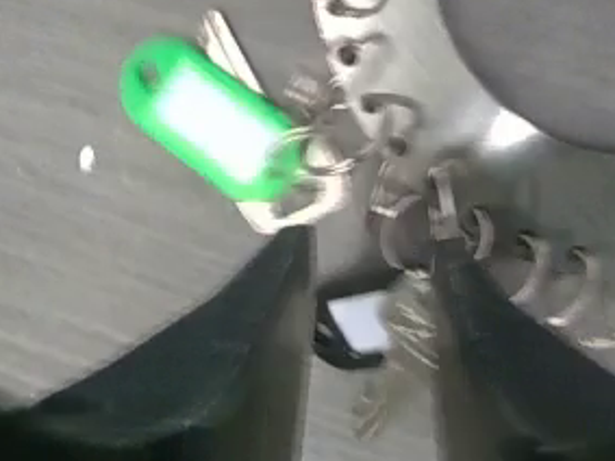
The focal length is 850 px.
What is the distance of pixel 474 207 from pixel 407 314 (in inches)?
1.14

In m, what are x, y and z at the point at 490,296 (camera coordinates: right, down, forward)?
(0.024, 0.009, 0.111)

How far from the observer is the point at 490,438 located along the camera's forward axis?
0.230 ft

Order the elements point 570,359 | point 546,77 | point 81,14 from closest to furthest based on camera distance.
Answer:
point 570,359 < point 546,77 < point 81,14

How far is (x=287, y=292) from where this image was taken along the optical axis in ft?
0.39

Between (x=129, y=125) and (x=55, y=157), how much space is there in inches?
0.84

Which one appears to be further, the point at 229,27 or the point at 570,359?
the point at 229,27

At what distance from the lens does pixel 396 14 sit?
0.18 m

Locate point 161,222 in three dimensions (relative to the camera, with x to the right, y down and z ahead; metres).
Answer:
(-0.034, -0.002, 0.208)

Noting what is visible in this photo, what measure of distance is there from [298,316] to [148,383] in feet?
0.16

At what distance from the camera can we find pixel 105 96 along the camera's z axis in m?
0.21

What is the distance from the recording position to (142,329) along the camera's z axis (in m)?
0.21

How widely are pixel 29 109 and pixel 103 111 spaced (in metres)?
0.02

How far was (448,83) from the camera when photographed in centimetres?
18.3

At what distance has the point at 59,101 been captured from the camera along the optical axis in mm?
209

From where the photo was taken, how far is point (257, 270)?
0.415ft

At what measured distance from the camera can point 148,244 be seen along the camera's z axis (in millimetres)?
209

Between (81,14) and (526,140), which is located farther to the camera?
(81,14)

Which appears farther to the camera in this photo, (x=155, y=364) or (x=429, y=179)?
(x=429, y=179)

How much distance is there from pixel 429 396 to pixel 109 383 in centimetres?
12.3

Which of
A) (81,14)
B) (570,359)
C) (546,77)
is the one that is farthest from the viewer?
(81,14)

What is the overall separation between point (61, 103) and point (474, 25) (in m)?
0.10

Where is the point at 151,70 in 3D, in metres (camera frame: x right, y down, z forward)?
(-0.036, -0.038, 0.200)
